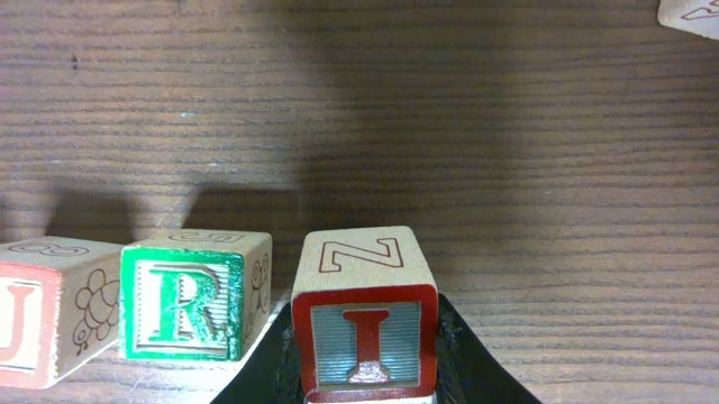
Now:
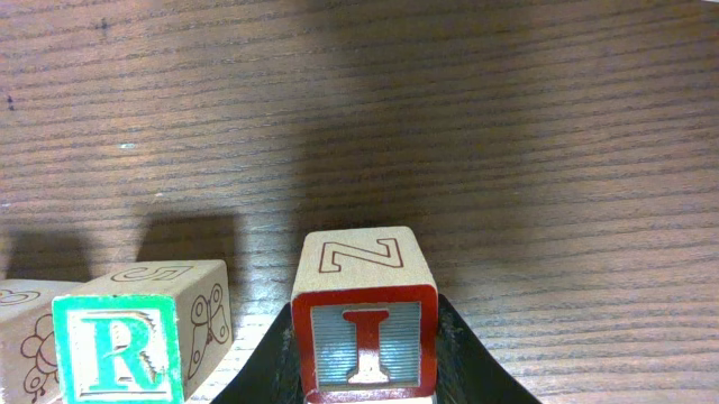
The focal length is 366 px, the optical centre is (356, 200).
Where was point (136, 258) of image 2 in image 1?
[182, 225]
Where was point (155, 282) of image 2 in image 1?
[217, 243]
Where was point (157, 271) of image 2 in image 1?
[211, 236]
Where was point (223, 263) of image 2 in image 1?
[270, 236]
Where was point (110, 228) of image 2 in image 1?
[160, 193]
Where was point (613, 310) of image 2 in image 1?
[625, 306]
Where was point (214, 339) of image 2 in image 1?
[260, 306]
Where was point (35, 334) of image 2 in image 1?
[87, 287]
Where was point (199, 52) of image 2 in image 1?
[269, 34]
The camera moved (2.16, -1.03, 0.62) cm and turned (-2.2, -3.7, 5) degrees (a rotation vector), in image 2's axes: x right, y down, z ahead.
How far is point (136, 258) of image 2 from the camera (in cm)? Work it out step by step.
Same point in image 1: (182, 225)
Lens distortion: small
Corrected for the turn = (182, 225) rotated by (2.2, 3.7, -5) degrees = (213, 224)
Disparity in x = 213 - 136 = 77 px
Pixels from centre = 213 - 356 = -143 px
Depth = (focal length * move right - pixels from centre * move ahead) / disparity = (366 * 2.16 - (-143) * 0.62) / 77 = (790.56 - (-88.66)) / 77 = 879.22 / 77 = 11.4 cm
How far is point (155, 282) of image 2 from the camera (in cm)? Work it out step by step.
Same point in image 1: (217, 243)
Lens distortion: small
Corrected for the turn = (217, 243) rotated by (2.2, 3.7, -5) degrees = (247, 239)
Disparity in x = 247 - 155 = 92 px
Pixels from centre = 247 - 356 = -109 px
Depth = (focal length * move right - pixels from centre * move ahead) / disparity = (366 * 2.16 - (-109) * 0.62) / 92 = (790.56 - (-67.58)) / 92 = 858.14 / 92 = 9.3 cm
